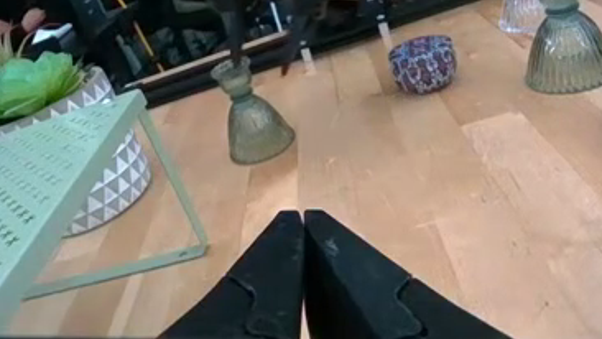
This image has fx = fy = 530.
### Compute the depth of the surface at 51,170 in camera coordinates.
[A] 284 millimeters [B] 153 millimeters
[A]

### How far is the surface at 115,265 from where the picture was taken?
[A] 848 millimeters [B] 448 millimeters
[B]

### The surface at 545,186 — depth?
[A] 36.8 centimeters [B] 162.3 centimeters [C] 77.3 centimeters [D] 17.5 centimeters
[A]

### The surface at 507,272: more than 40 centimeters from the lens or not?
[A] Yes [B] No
[B]

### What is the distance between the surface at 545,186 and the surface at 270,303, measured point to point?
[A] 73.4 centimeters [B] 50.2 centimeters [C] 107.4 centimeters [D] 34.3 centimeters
[D]

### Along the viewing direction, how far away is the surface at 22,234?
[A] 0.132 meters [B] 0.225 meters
[B]

